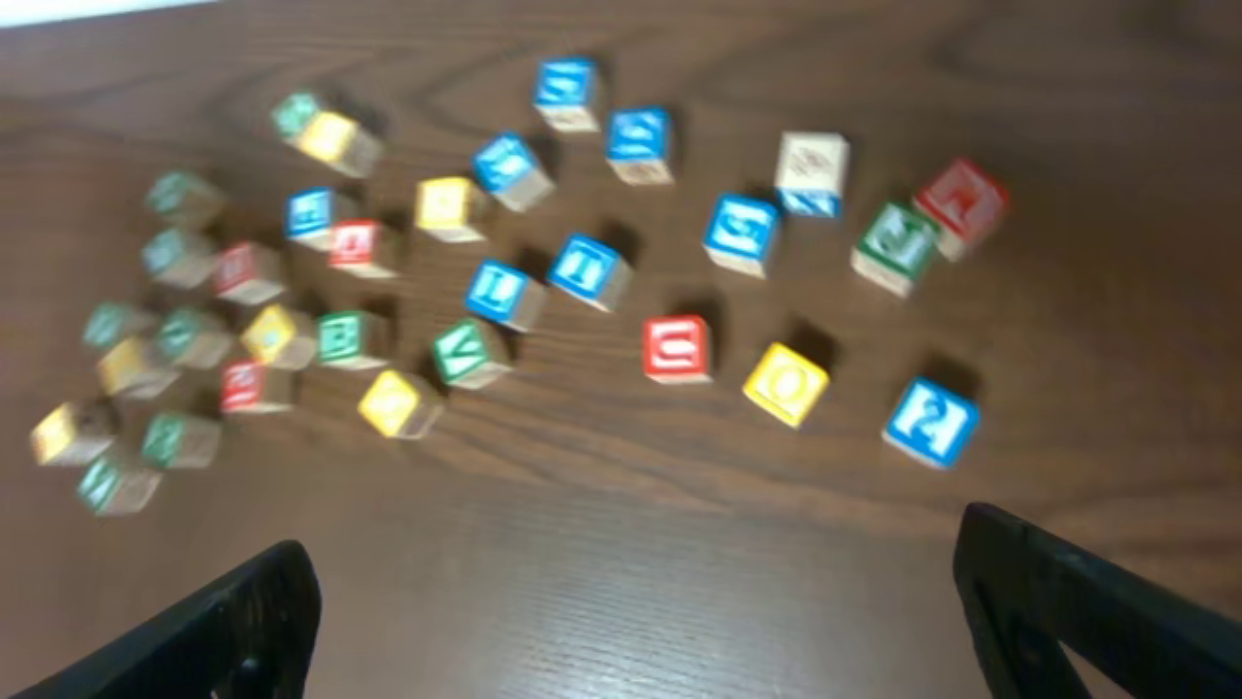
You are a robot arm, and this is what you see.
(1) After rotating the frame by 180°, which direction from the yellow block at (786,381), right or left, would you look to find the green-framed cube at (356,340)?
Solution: right
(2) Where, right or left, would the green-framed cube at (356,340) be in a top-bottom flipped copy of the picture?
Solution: left
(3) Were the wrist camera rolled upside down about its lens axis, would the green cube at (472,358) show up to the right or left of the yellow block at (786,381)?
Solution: right
